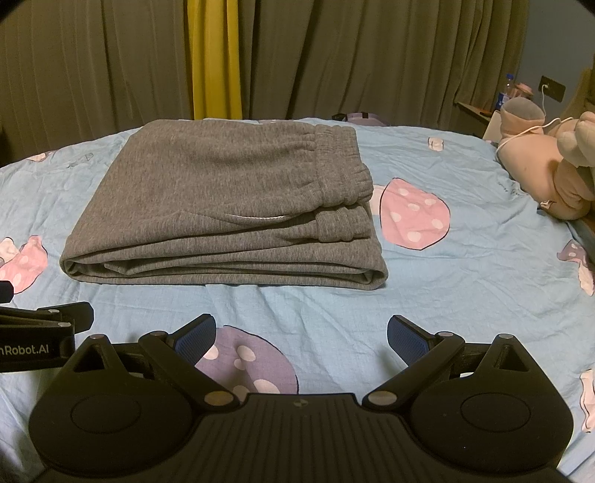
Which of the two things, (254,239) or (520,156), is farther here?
(520,156)

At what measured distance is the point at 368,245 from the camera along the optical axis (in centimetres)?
23.2

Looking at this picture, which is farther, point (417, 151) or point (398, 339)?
point (417, 151)

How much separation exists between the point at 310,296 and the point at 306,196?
0.084m

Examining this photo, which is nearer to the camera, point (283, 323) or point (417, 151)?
point (283, 323)

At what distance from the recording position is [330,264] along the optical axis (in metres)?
0.229

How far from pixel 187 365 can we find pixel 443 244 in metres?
0.289

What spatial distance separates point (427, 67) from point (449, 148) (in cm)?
75.6

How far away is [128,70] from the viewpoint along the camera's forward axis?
0.779m

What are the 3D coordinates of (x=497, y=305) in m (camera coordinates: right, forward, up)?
(0.200, 0.221, -0.053)

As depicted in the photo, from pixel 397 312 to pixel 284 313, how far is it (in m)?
0.097

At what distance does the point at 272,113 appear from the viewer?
105.2 centimetres

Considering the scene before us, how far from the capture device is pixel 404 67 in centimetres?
91.2

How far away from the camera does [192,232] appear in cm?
20.7

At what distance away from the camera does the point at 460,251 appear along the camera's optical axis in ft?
0.892

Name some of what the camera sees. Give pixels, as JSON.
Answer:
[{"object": "grey pants", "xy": [223, 208]}]

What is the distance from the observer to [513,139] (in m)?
0.404

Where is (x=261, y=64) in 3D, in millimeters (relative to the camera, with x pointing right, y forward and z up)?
(-149, 890, 744)
